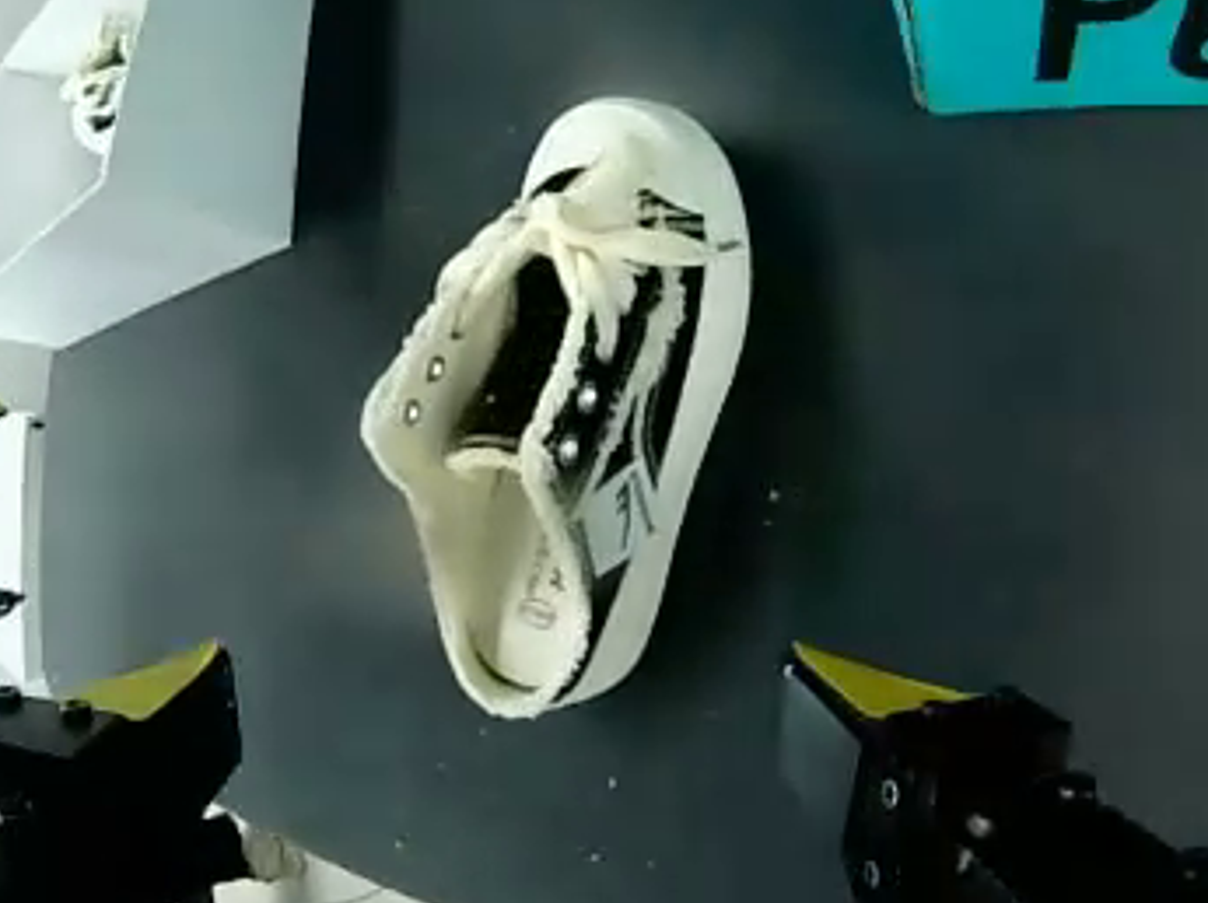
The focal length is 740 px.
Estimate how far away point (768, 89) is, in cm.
29.6
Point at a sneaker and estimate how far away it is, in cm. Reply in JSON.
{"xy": [551, 397], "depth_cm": 22.8}
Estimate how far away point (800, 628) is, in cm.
26.7
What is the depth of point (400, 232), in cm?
40.6
